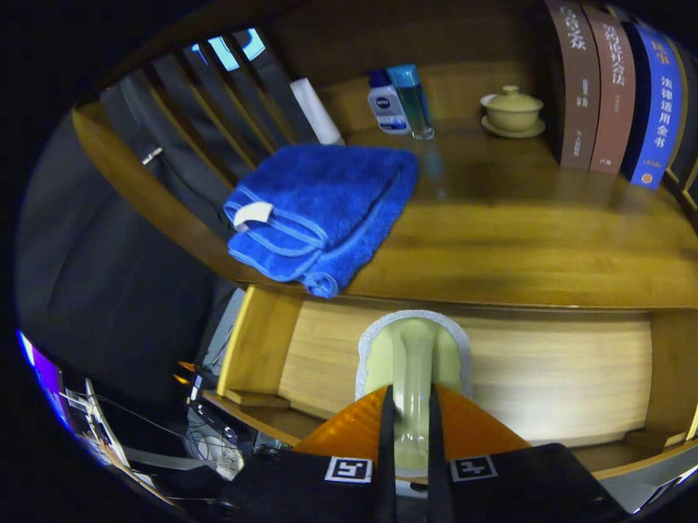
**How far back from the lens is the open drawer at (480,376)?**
~24.4 cm.

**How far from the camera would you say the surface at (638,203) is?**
~15.1 cm.

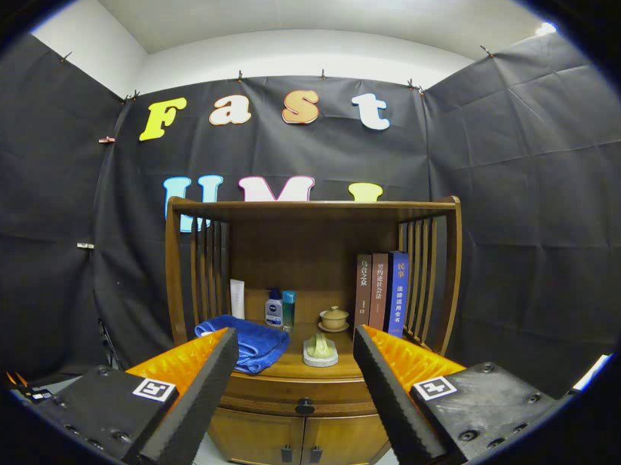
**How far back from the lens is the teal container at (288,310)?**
~67.3 cm.

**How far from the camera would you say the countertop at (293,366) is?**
~45.2 cm.

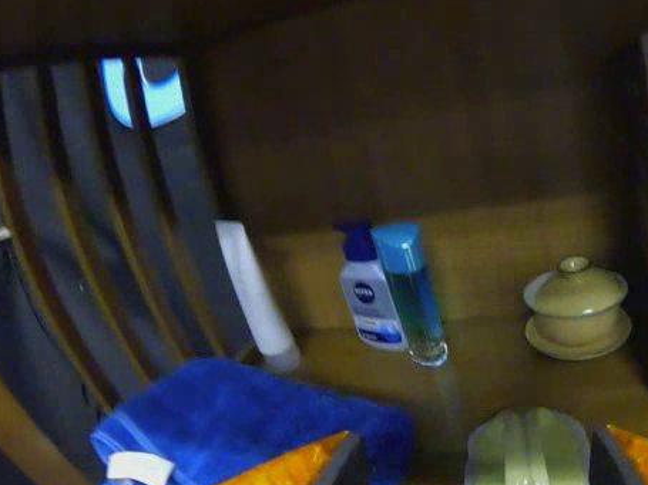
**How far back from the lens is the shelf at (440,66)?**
~35.9 cm.

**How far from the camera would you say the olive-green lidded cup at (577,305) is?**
~29.3 cm.

